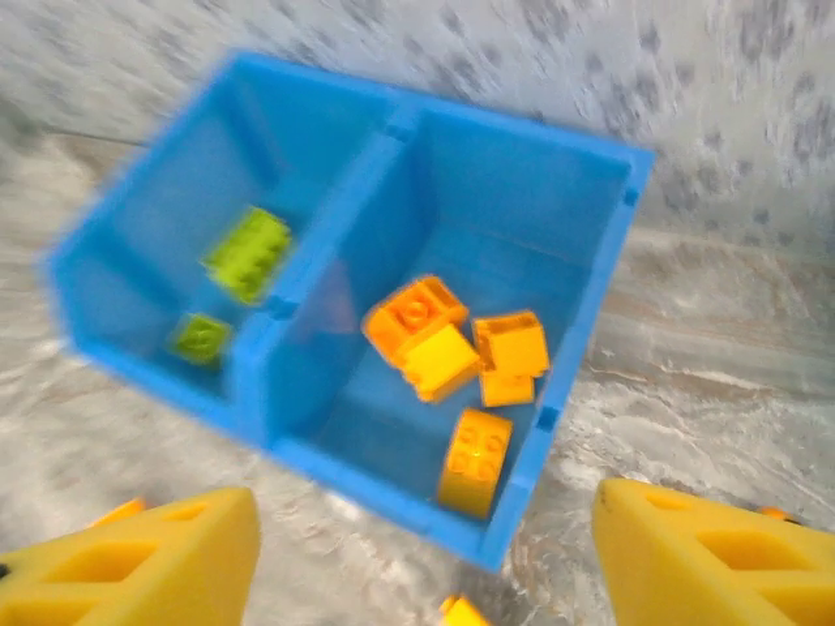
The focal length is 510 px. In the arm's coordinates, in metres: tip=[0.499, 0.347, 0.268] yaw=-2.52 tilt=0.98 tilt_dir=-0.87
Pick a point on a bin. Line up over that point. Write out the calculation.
Bin: pixel (431, 111)
Where the gripper would land: (470, 579)
Gap right in the picture ≈ -0.005 m
Gap up in the picture ≈ 0.259 m
Picture right, in the arm's axes = (cos(yaw), sin(yaw)) = (cos(-2.52), sin(-2.52)) = (-0.813, -0.582)
Picture up, in the arm's axes = (-sin(yaw), cos(yaw)) = (0.582, -0.813)
Move = gap right * picture right + gap up * picture up = -0.005 * (-0.813, -0.582) + 0.259 * (0.582, -0.813) = (0.155, -0.208) m
New position = tip + move = (0.499, 0.347) + (0.155, -0.208) = (0.654, 0.139) m
Distance to move = sqrt(0.155^2 + (-0.208)^2) = 0.259 m
Lined up before the move (within 0.02 m)? 0.259 >= 0.02, so no
